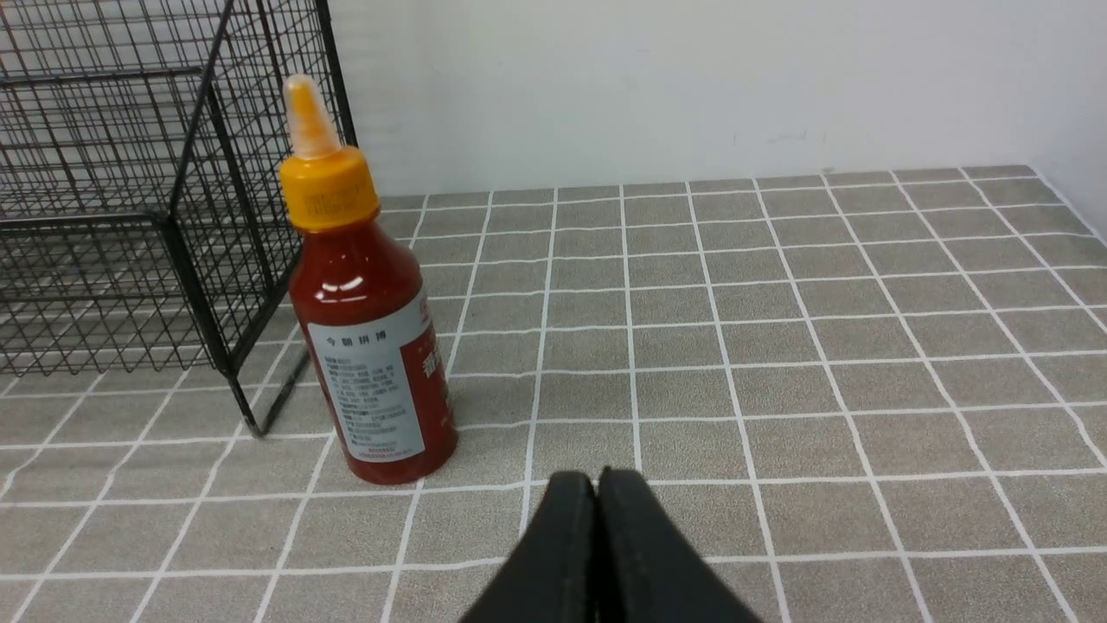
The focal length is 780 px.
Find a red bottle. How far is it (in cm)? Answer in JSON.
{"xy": [355, 286], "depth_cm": 30.3}
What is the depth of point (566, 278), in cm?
49.0
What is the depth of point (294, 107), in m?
0.279
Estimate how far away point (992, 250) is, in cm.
47.5
